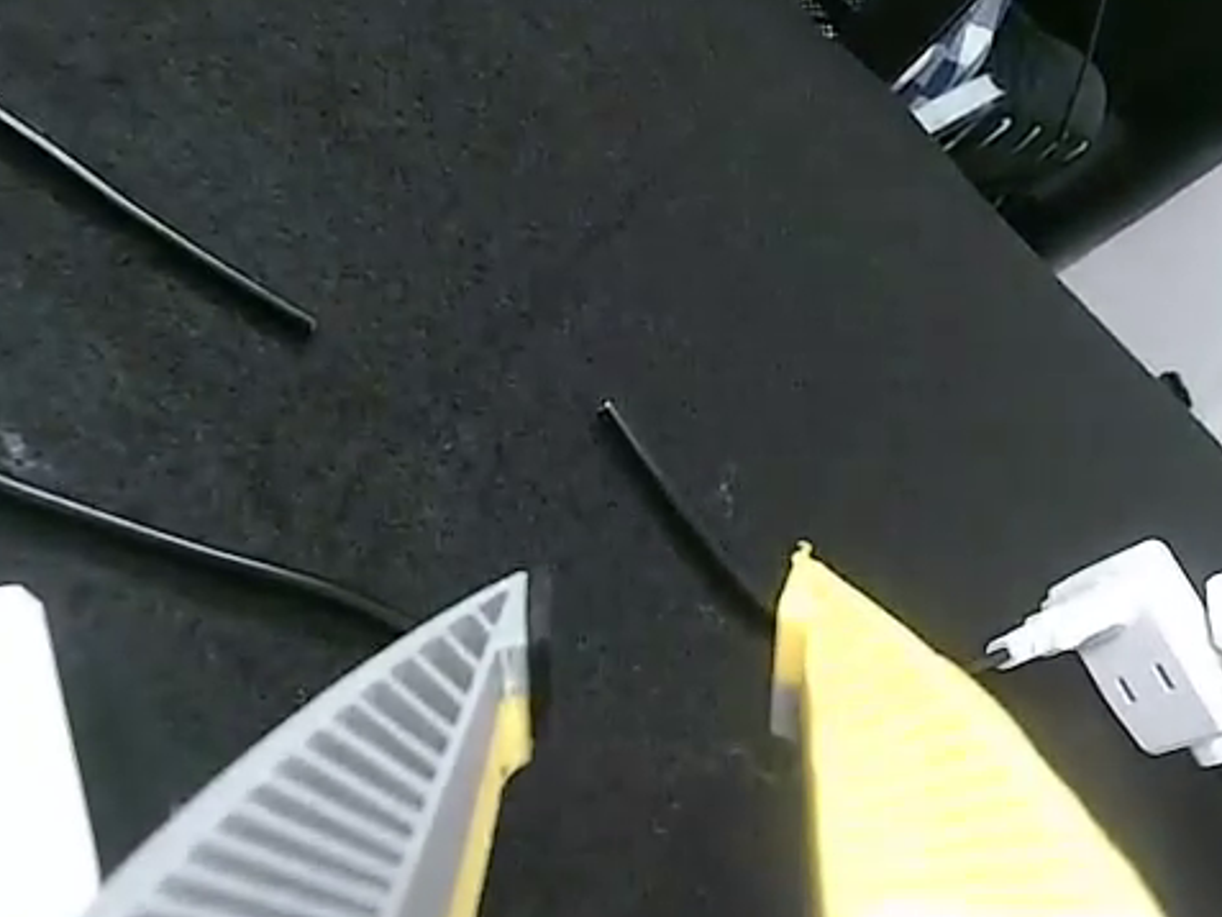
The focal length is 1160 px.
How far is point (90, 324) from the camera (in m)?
0.193
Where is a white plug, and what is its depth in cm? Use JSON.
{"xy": [1131, 616], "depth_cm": 29.5}
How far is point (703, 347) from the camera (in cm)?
28.2
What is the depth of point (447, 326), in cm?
23.8
